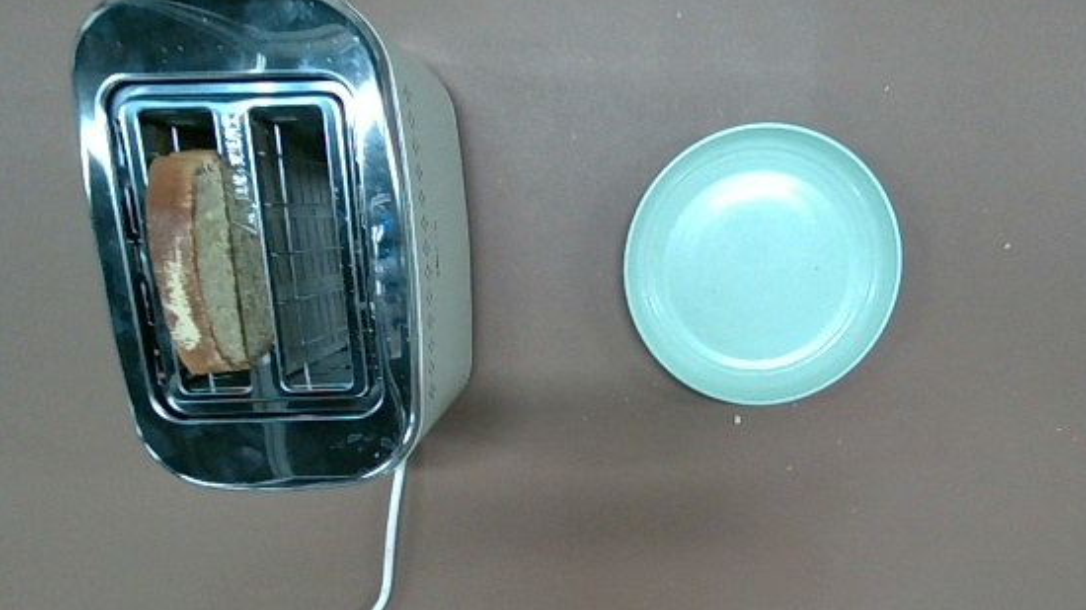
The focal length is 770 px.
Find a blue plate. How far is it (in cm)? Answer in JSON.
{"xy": [761, 259], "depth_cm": 56.0}
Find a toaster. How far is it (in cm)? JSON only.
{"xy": [332, 127], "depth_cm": 36.2}
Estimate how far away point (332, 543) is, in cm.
60.8
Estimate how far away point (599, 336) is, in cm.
57.7
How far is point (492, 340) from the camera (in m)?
0.575
